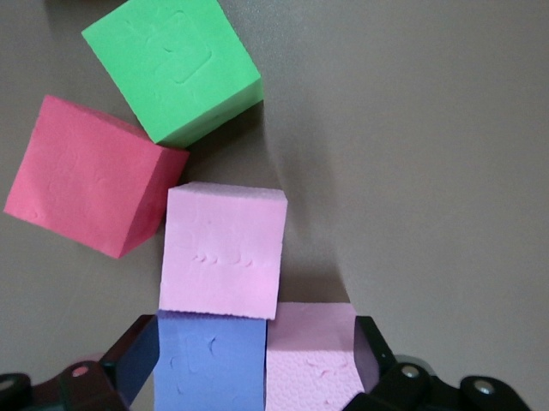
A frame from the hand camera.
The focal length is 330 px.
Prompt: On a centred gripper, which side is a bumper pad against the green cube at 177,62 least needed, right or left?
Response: Right

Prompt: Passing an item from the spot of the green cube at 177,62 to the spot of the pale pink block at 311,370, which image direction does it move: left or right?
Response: Right

